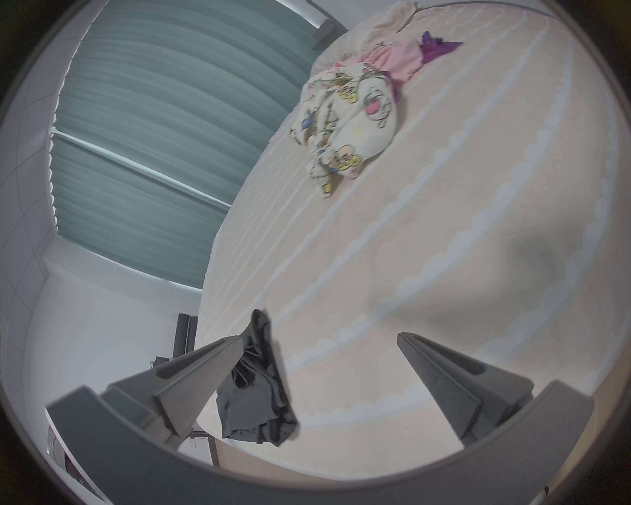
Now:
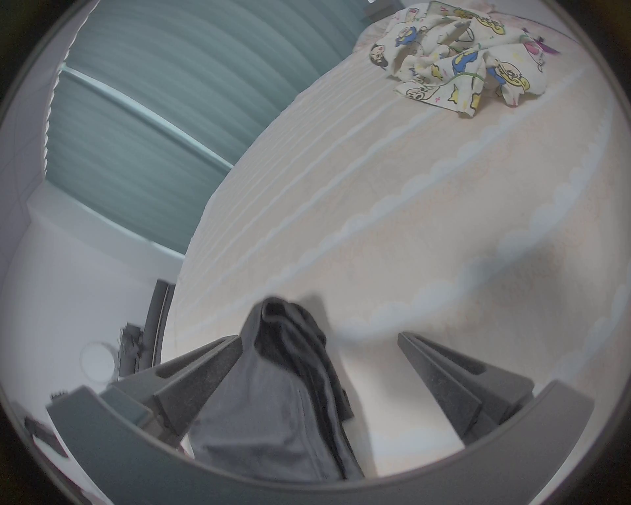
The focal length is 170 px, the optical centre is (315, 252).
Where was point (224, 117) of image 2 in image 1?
[211, 163]
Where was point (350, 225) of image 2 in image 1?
[277, 271]
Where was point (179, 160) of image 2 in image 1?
[180, 206]
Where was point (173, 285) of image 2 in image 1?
[194, 317]
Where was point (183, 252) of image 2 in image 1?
[200, 286]
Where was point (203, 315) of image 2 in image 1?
[223, 329]
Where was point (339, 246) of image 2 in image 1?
[274, 282]
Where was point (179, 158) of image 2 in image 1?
[180, 205]
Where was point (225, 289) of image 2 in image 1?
[234, 310]
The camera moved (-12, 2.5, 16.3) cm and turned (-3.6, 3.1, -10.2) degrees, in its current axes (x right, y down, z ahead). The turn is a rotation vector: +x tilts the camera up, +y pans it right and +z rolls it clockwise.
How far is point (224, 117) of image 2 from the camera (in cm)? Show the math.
Same point in image 1: (211, 163)
Lens distortion: too large to triangulate
Depth ≈ 100.5 cm
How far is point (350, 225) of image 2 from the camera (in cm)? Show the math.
Same point in image 1: (277, 271)
Lens distortion: small
Without the rotation = (277, 271) rotated by (3.6, -3.1, 10.2) degrees = (266, 253)
Shift in x = 266 - 350 = -84 px
Pixels from centre = 266 - 315 = -49 px
Depth = (focal length × move right - pixels from centre × move ahead) / shift = (170 × (-12) - (-49) × 16.3) / (-84) = (-2040 - (-798.7)) / (-84) = -1241.3 / (-84) = 14.8 cm
